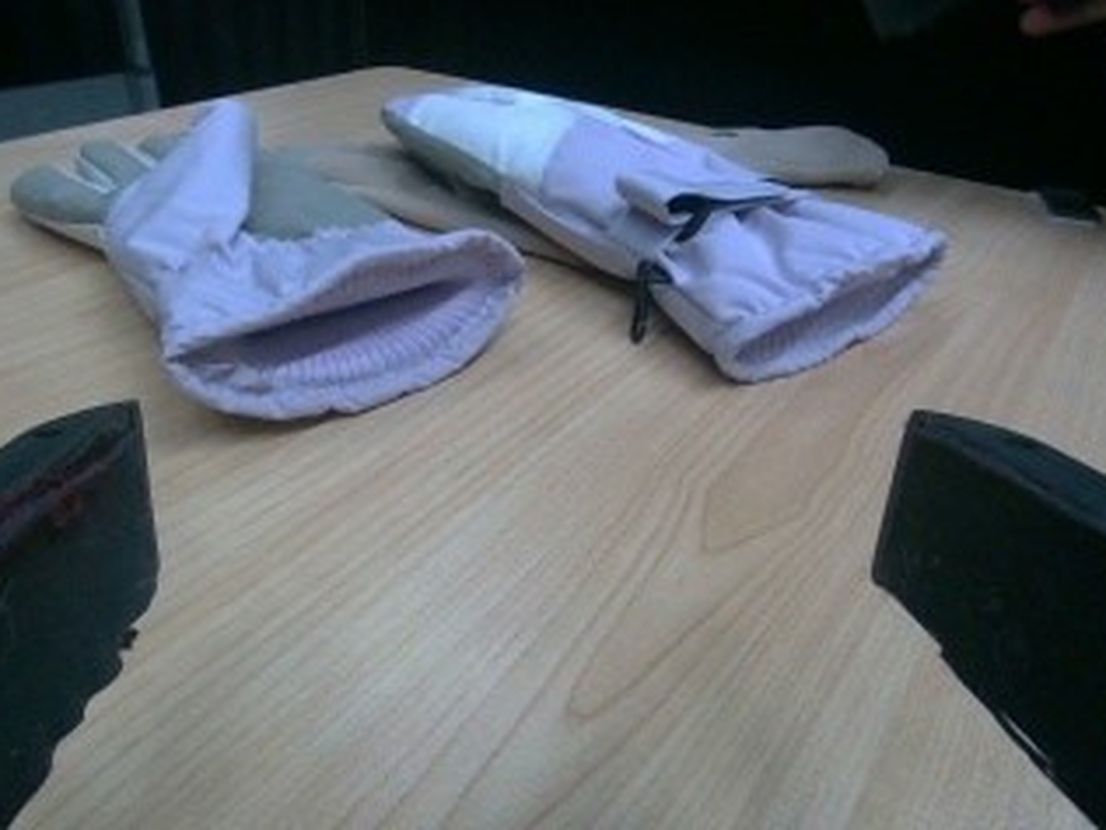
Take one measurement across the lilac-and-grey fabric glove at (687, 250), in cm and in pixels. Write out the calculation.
True size ≈ 21.6 cm
Opposite edges: (407, 146), (886, 324)
Size in pixels = √((886 − 407)² + (324 − 146)²) = 511 px
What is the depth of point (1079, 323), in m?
0.283
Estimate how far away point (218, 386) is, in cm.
20.4
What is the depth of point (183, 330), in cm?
19.9
